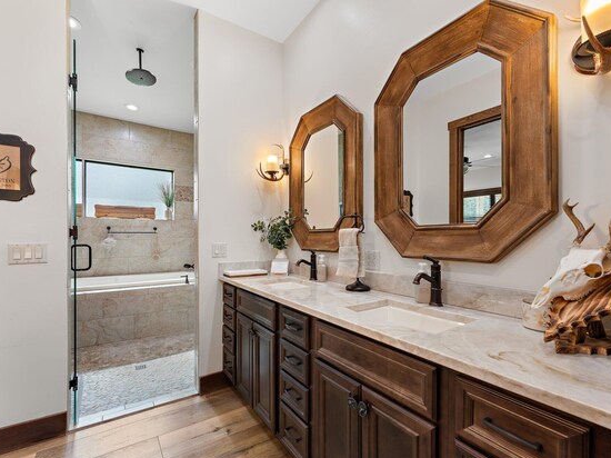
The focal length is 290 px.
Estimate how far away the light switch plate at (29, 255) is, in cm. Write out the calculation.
Opposite edges: (7, 254), (46, 253)
Physical size ≈ 24.4 cm
Size in the image = √((46 − 7)² + (254 − 253)²) = 39 px
Distance = focal length × physical size / size in the image = 290 × 24.4 / 39 = 181.4 cm
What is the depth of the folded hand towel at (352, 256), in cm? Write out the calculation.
Opposite edges: (352, 227), (352, 279)
Physical size ≈ 32.6 cm
Size in the image = 279 − 227 = 52 px
Distance = focal length × physical size / size in the image = 290 × 32.6 / 52 = 181.8 cm
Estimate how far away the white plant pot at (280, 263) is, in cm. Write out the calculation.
Opposite edges: (279, 250), (279, 275)
Physical size ≈ 22.0 cm
Size in the image = 275 − 250 = 25 px
Distance = focal length × physical size / size in the image = 290 × 22.0 / 25 = 255.2 cm
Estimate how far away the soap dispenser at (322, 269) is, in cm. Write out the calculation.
Opposite edges: (321, 253), (322, 282)
Physical size ≈ 21.6 cm
Size in the image = √((322 − 321)² + (282 − 253)²) = 29 px
Distance = focal length × physical size / size in the image = 290 × 21.6 / 29 = 216.0 cm
